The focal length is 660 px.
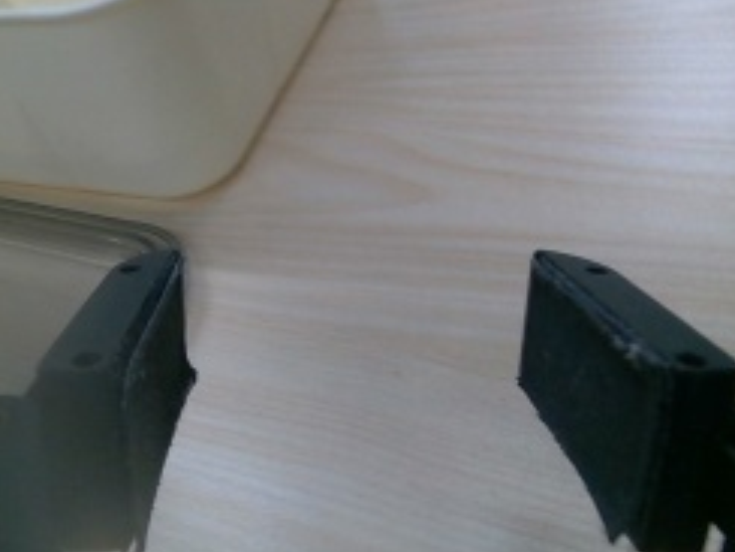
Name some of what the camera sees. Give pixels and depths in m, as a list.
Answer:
- box (34, 76): 0.179 m

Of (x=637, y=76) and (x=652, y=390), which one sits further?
(x=637, y=76)

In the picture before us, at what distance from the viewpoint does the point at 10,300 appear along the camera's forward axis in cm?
20.3

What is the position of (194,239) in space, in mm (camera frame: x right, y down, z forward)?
(-57, -12, 209)

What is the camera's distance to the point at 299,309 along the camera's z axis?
0.609ft

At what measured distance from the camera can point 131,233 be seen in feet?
0.706

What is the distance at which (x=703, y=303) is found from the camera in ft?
0.555

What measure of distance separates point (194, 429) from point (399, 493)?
5.5 cm

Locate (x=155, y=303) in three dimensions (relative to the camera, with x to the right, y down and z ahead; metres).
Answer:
(-0.027, 0.003, 0.081)

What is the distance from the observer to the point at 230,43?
197 millimetres

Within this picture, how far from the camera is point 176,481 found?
0.158 metres

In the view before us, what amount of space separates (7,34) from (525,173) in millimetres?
155

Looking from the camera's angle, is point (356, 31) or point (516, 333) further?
point (356, 31)

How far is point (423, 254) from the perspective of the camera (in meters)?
0.192

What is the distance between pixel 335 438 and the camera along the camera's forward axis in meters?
0.160

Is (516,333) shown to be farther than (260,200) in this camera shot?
No

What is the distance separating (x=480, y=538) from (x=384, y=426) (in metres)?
0.033

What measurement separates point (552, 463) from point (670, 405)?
0.081 metres
